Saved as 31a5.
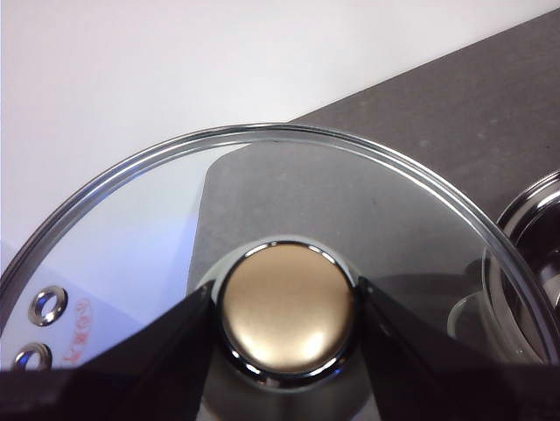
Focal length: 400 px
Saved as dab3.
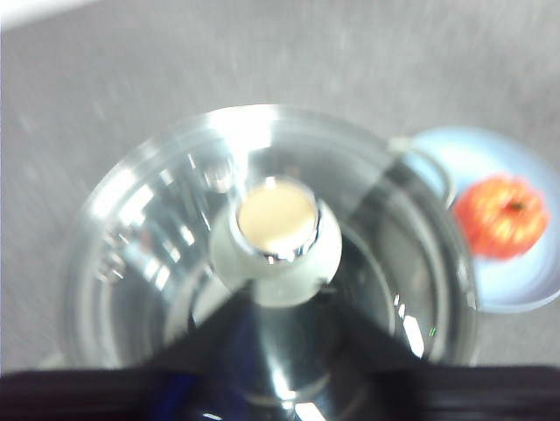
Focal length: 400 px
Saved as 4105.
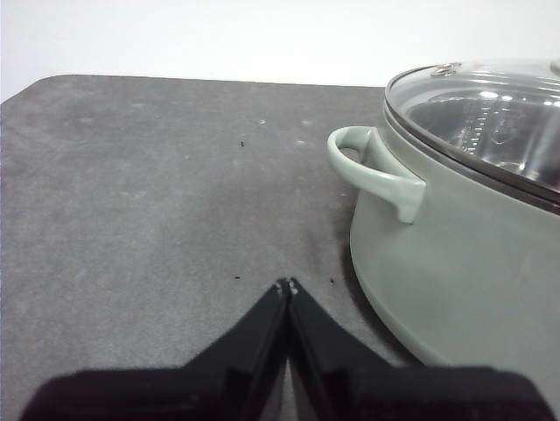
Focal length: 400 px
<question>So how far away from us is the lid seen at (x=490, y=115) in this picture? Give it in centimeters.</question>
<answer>roughly 32.1 cm</answer>
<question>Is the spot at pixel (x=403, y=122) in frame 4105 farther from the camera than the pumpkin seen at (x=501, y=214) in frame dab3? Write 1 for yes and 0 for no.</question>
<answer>0</answer>
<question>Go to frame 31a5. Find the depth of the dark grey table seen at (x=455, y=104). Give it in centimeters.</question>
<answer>roughly 66.4 cm</answer>
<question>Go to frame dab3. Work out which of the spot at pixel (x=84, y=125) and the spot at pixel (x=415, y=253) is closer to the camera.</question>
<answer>the spot at pixel (x=415, y=253)</answer>
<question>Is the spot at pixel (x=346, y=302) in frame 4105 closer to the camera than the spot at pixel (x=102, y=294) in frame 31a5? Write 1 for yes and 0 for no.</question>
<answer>0</answer>
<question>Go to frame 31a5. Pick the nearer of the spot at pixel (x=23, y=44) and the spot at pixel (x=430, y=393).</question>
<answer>the spot at pixel (x=430, y=393)</answer>
